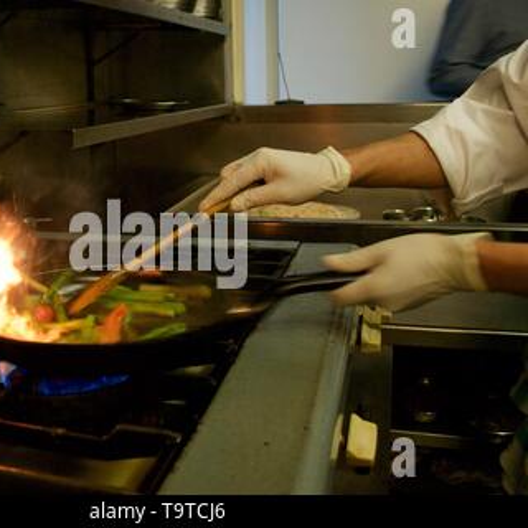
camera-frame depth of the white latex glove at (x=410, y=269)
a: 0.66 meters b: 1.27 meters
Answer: b
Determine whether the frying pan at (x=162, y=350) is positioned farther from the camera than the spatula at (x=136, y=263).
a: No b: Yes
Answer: a
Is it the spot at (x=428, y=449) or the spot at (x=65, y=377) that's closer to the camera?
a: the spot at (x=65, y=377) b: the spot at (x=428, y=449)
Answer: a
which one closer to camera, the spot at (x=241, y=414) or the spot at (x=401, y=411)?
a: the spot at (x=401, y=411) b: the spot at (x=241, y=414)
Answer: b
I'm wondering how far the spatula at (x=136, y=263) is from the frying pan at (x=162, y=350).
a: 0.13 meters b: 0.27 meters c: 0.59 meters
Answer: b
